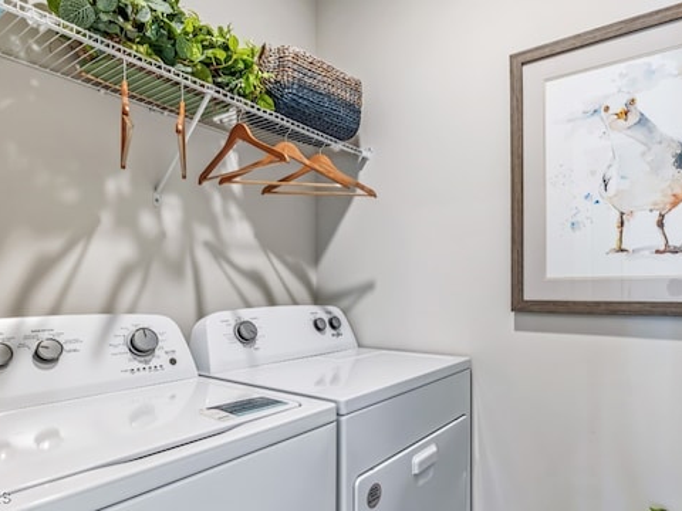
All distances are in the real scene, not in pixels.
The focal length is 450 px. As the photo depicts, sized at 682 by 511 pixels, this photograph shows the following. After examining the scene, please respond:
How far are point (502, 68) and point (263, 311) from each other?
3.51ft

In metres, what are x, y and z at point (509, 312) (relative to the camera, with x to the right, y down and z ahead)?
(0.52, 0.18, 1.34)

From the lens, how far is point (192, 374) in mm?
1202

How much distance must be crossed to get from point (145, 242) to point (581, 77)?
1.32 meters

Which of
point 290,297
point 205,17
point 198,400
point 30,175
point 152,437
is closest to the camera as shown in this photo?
point 152,437

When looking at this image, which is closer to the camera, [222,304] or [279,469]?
[279,469]

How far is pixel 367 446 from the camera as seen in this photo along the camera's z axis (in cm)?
97

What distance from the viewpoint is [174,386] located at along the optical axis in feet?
3.66

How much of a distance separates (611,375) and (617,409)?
9 cm

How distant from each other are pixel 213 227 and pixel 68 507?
1.04 meters

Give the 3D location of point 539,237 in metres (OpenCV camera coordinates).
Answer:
(0.58, -0.05, 1.27)

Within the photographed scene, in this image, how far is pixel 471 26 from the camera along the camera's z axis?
1.44 meters

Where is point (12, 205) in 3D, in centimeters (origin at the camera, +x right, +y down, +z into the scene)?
(-75, -12, 111)

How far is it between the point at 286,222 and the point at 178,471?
117 centimetres

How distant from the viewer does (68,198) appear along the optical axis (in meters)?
1.20

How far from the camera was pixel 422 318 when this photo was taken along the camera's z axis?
1527 mm

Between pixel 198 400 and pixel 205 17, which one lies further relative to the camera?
pixel 205 17

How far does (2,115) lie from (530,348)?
1469 mm

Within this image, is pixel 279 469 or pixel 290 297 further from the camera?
pixel 290 297

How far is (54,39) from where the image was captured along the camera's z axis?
1121mm

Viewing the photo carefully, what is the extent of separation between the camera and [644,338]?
111 centimetres

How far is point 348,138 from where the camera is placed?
1.64m

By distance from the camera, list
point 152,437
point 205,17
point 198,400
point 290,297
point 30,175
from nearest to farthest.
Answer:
point 152,437 < point 198,400 < point 30,175 < point 205,17 < point 290,297
